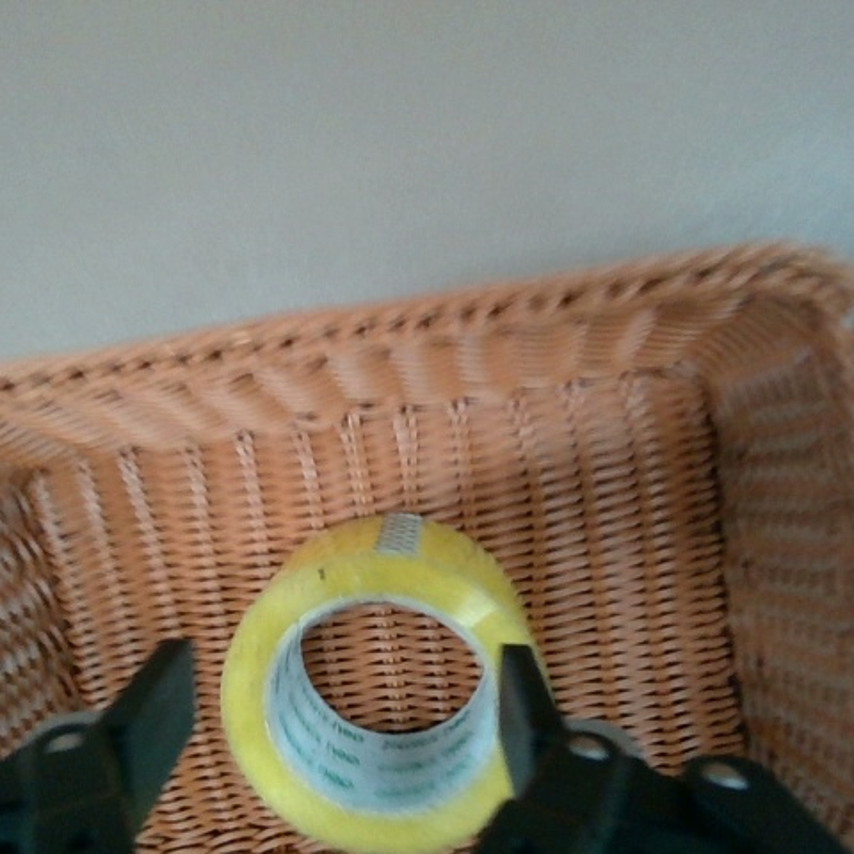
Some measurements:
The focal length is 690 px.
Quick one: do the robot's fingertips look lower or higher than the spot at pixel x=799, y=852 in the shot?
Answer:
In the shot, the robot's fingertips appear higher than the spot at pixel x=799, y=852.
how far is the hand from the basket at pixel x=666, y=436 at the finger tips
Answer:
The basket at pixel x=666, y=436 sits 17 cm from the gripper's fingertips.
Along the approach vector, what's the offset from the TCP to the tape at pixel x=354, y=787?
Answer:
In the pointing direction, the distance still to close between the jaws and the tape at pixel x=354, y=787 is 7 cm.
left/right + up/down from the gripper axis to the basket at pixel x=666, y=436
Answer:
To line the gripper up with the basket at pixel x=666, y=436 in its own frame, it should move 12 cm right and 5 cm up.
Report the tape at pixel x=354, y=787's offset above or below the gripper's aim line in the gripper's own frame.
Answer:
The gripper's vertical error to the tape at pixel x=354, y=787, expressed in its own frame, is 7 cm down.
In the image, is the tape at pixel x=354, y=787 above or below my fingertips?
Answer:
In the image, the tape at pixel x=354, y=787 is below the fingertips.
